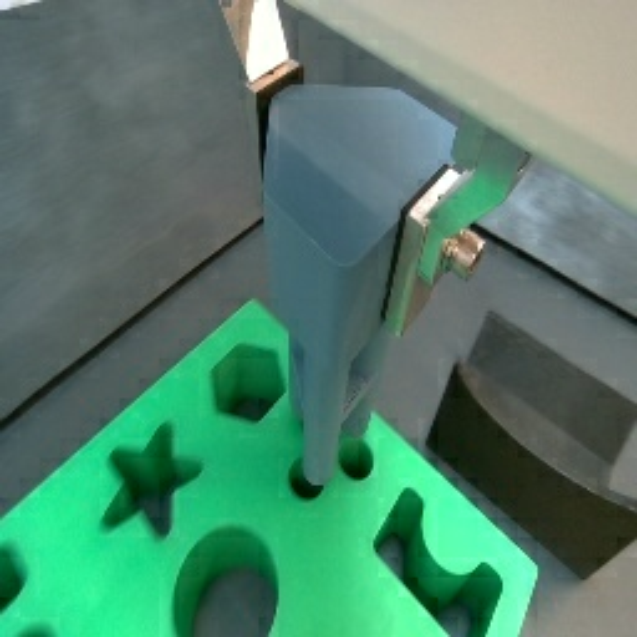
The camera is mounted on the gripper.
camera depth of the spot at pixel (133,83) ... 35cm.
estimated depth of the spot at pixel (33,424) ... 29cm.
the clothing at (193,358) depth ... Not in view.
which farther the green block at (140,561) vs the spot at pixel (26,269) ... The spot at pixel (26,269).
